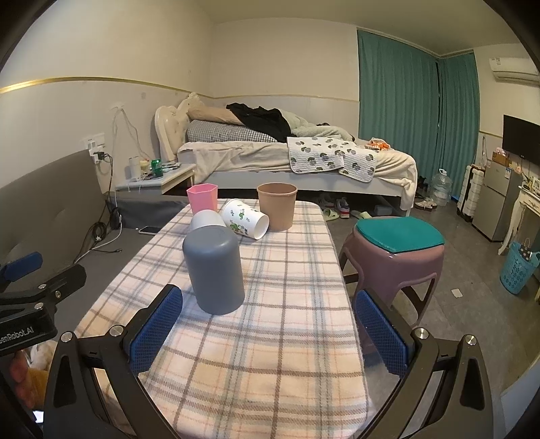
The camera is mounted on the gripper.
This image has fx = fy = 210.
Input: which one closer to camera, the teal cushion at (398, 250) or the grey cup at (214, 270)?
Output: the grey cup
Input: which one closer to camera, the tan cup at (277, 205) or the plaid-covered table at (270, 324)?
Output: the plaid-covered table
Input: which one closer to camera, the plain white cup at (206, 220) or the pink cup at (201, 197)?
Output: the plain white cup
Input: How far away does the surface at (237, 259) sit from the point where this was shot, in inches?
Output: 9.6 inches
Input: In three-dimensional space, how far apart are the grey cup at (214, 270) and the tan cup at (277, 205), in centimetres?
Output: 23.5 centimetres
